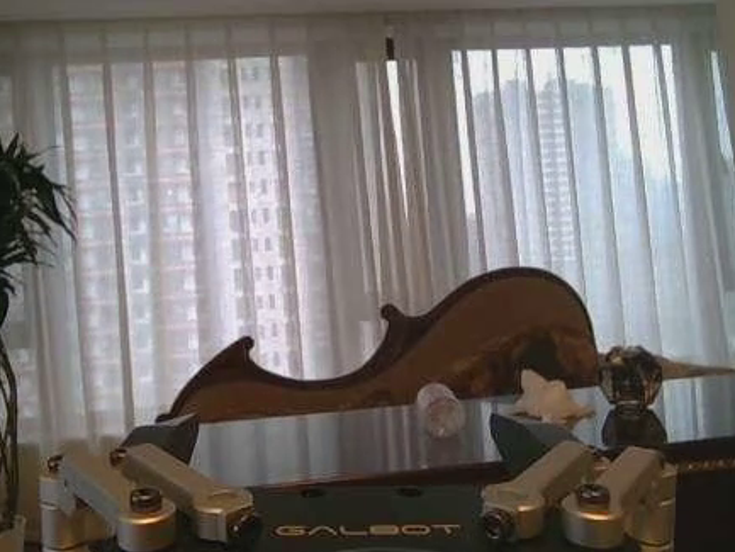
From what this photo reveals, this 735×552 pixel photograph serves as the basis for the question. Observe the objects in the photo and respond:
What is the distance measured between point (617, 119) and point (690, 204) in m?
0.563

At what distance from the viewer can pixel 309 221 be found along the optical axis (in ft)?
10.148

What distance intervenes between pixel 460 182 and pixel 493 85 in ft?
1.667

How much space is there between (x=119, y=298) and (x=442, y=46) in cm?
193.7

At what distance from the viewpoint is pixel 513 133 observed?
10.921 feet

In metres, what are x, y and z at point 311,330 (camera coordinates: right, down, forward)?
(-0.263, 0.250, 3.078)

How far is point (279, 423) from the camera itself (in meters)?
1.153

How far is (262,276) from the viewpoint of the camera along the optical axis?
303.9cm

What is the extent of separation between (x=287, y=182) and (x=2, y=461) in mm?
1649

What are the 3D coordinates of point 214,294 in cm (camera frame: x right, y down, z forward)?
(-69.6, 8.5, 299.2)

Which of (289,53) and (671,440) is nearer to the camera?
(671,440)

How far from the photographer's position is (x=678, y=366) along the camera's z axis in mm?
2120

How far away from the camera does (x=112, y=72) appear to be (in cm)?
293.0

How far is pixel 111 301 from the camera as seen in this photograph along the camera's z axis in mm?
2901

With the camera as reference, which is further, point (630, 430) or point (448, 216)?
point (448, 216)

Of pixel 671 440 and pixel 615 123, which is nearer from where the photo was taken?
pixel 671 440

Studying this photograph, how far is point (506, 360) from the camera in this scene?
2.347m

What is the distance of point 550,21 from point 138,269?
2.332m

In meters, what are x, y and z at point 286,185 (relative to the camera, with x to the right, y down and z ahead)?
(-0.380, -0.416, 3.075)

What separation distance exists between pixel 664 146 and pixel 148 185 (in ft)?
8.301

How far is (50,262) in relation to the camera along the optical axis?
9.373 feet
